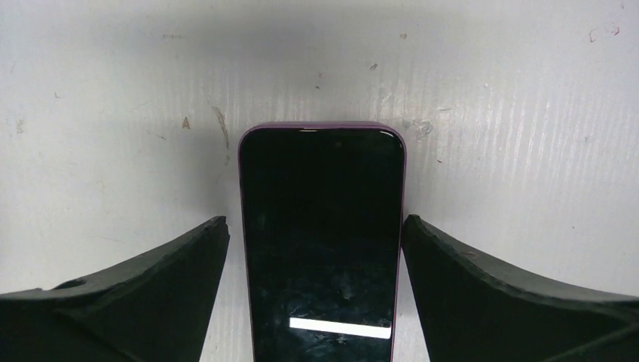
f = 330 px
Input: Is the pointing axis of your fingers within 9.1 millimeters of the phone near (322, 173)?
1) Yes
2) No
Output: 2
